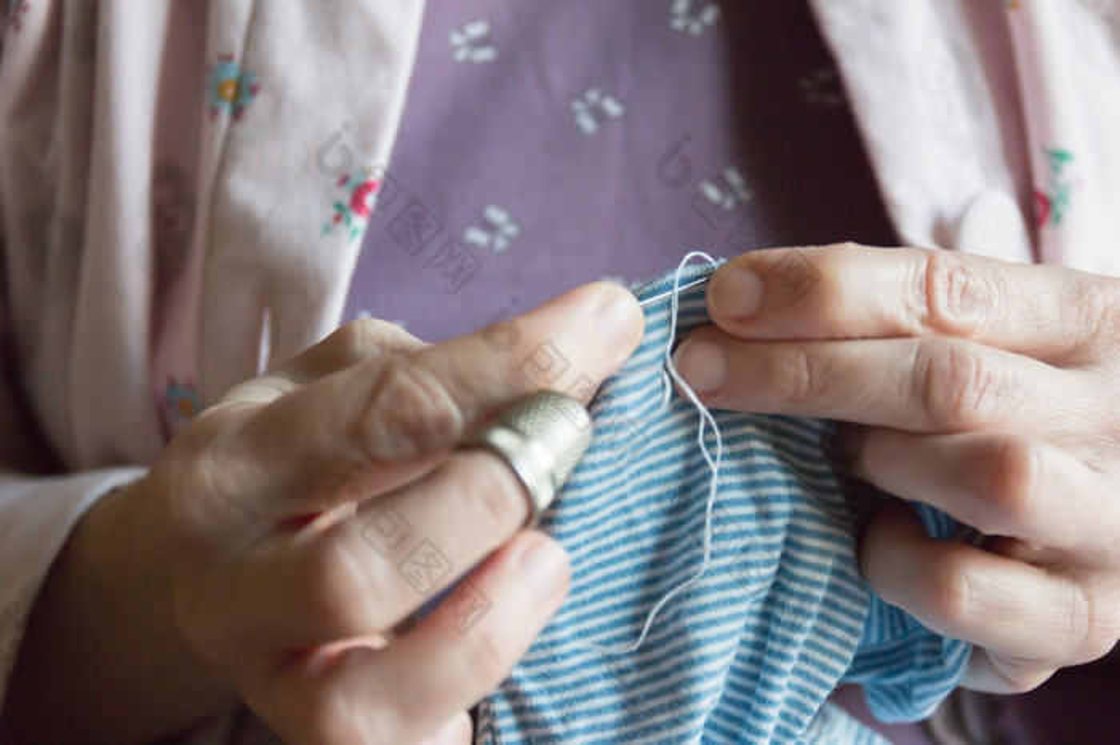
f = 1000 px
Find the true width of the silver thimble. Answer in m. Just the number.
0.020
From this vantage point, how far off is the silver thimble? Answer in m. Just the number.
0.146
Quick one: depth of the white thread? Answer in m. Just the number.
0.182
